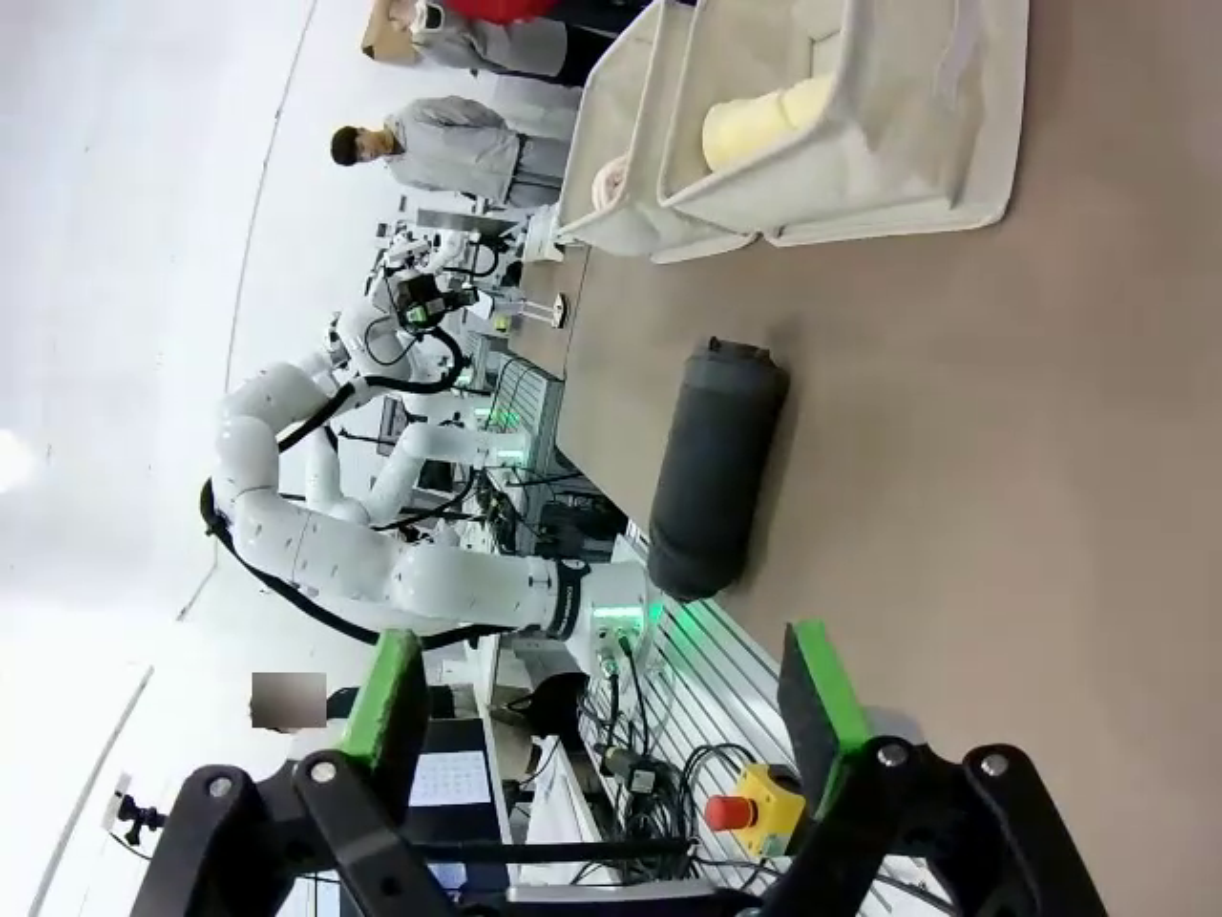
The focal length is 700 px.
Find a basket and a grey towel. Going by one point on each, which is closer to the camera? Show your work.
Basket: at (898, 119), depth ≈ 29.7 cm
Grey towel: at (716, 469), depth ≈ 51.8 cm
Comparison: 29.7 < 51.8
Closer to the camera: basket
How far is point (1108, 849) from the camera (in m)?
0.217
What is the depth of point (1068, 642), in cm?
27.1
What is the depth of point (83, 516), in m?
3.693
